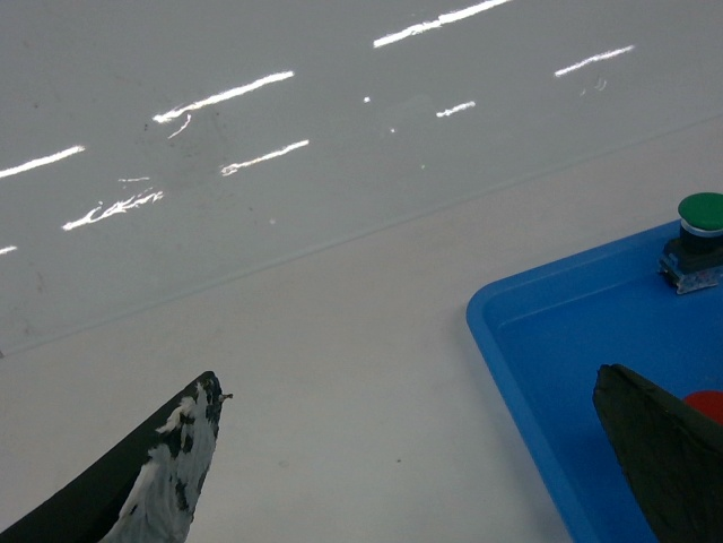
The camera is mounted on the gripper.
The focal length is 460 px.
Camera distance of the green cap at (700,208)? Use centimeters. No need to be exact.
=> 32 cm.
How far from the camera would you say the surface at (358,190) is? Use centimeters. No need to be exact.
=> 52 cm.
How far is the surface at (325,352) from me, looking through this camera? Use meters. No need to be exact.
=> 0.42 m.
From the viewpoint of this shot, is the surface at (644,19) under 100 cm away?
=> Yes.
